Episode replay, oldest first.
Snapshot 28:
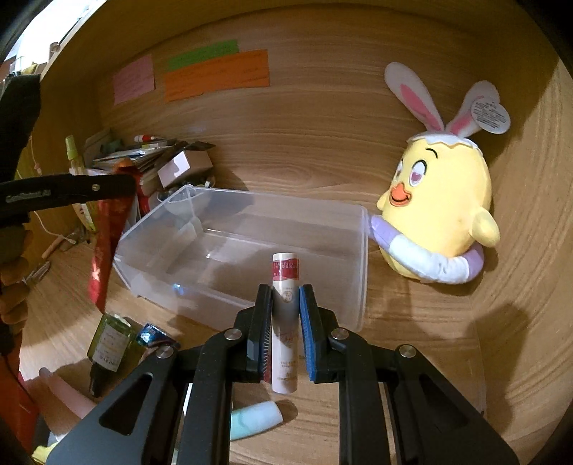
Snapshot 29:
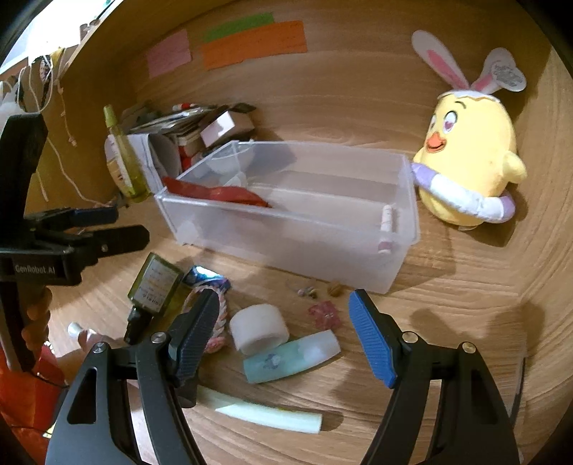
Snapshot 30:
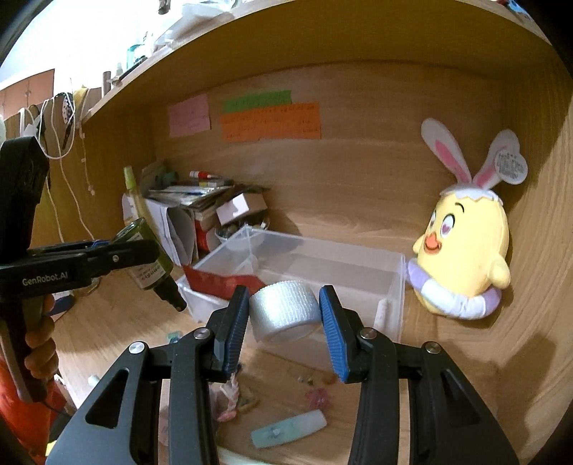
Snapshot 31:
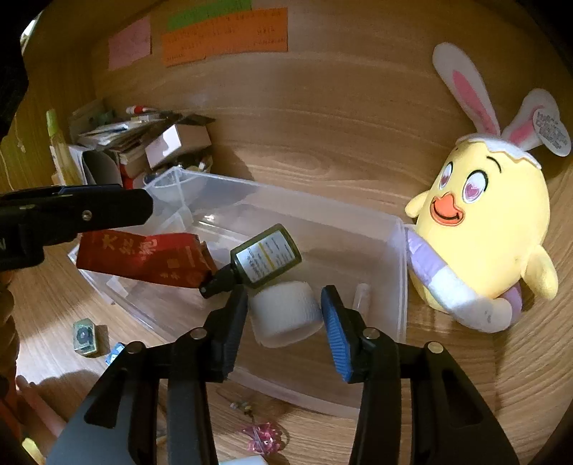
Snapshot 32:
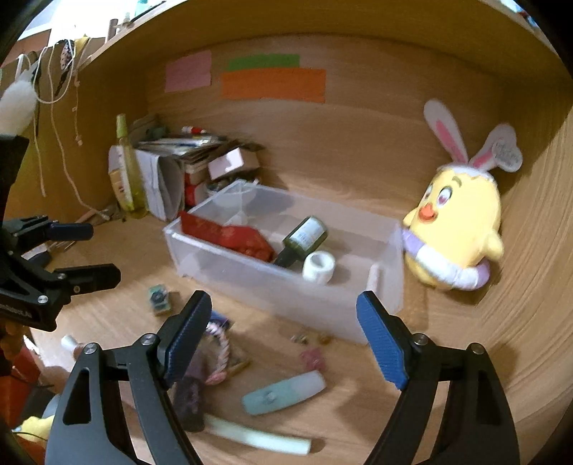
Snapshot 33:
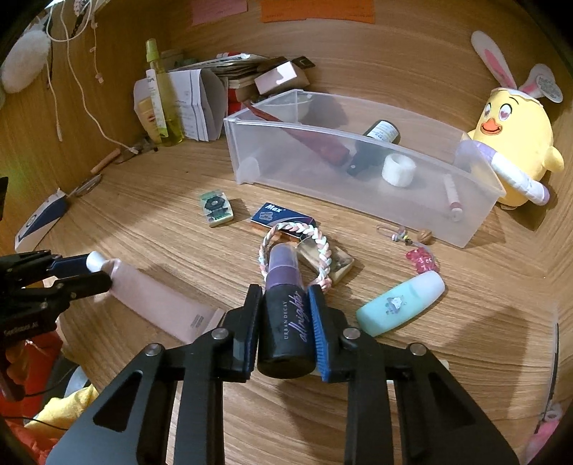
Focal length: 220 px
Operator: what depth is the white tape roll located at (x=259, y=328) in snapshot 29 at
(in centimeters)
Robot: approximately 14.0 centimeters
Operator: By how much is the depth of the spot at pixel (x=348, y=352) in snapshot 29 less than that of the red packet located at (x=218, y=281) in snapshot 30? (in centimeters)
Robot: 12.5 centimeters
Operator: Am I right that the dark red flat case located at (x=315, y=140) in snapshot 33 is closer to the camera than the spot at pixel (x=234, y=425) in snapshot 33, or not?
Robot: no
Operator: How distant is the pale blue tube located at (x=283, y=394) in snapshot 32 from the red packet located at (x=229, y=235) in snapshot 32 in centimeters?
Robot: approximately 19.0 centimeters
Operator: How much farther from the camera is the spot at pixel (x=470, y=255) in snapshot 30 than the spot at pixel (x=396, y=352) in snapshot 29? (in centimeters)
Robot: 11.7 centimeters
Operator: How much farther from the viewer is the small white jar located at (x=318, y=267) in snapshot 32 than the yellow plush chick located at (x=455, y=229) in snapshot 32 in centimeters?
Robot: approximately 8.1 centimeters
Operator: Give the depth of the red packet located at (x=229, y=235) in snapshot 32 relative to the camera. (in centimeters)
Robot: approximately 27.0 centimeters
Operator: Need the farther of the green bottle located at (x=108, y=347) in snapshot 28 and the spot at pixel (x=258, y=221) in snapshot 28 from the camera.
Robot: the spot at pixel (x=258, y=221) in snapshot 28
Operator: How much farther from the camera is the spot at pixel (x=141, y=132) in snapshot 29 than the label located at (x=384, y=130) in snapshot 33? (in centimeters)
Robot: 10.4 centimeters
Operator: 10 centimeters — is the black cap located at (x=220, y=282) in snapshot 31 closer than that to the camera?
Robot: no
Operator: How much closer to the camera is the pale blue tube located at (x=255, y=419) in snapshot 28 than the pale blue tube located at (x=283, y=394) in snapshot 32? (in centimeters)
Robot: 2.8 centimeters
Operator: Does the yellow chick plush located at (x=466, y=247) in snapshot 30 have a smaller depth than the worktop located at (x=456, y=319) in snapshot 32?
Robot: yes
